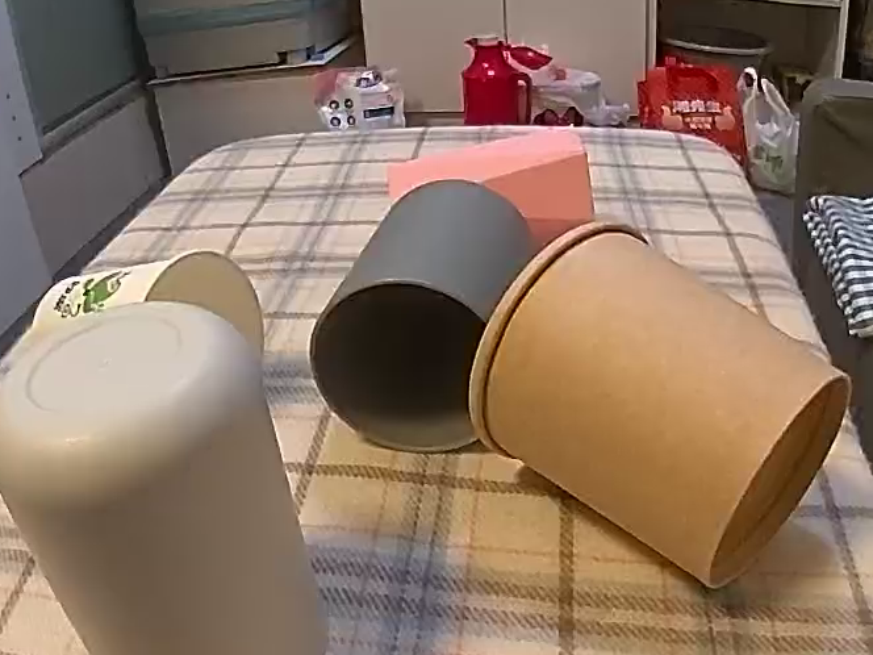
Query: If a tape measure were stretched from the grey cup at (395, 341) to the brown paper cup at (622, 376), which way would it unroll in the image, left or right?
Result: Right
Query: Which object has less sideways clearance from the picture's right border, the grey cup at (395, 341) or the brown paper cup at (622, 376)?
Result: The brown paper cup
